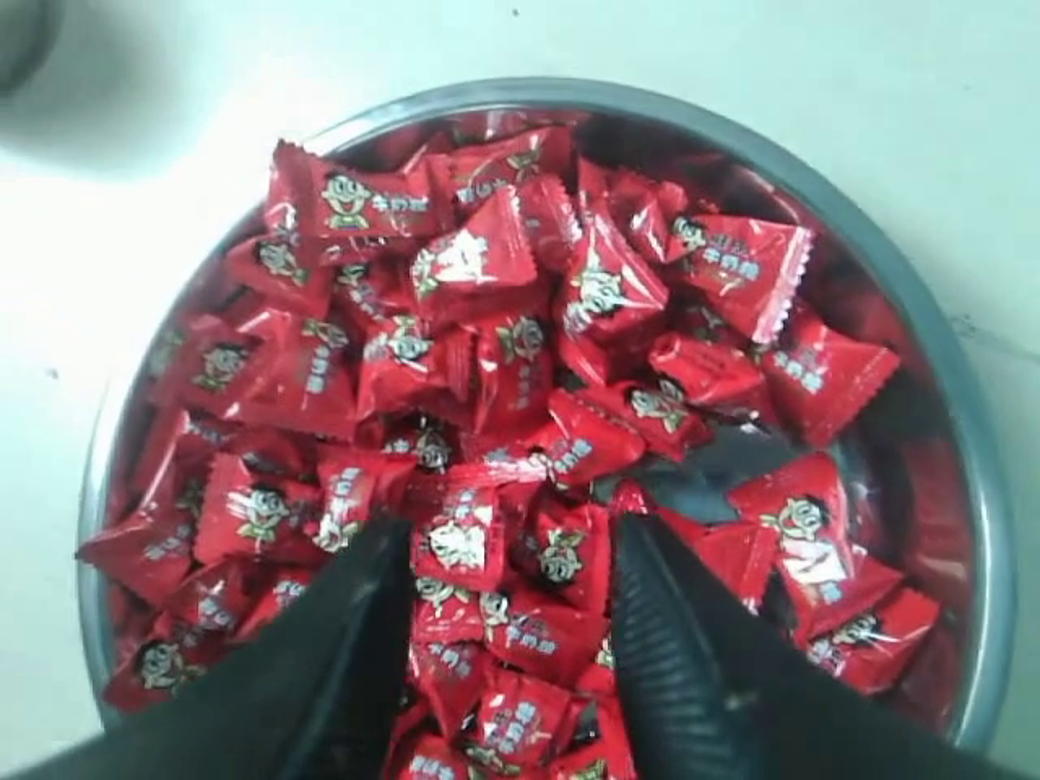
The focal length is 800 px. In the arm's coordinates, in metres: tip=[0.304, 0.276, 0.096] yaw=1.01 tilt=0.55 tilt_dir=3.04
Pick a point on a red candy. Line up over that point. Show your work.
Red candy: at (745, 260)
Going straight down, the gripper lands at: (601, 522)
Error right in the picture ≈ 0.037 m
Error up in the picture ≈ 0.067 m
Picture right, in the arm's axes = (cos(yaw), sin(yaw)) = (cos(1.01), sin(1.01)) = (0.532, 0.847)
Picture up, in the arm's axes = (-sin(yaw), cos(yaw)) = (-0.847, 0.532)
Move = error right * picture right + error up * picture up = 0.037 * (0.532, 0.847) + 0.067 * (-0.847, 0.532) = (-0.037, 0.067) m
Goal = tip + move = (0.304, 0.276) + (-0.037, 0.067) = (0.267, 0.343) m
Length of the move = sqrt((-0.037)^2 + 0.067^2) = 0.077 m
Lined up already (within 0.02 m)? 0.077 >= 0.02, so no
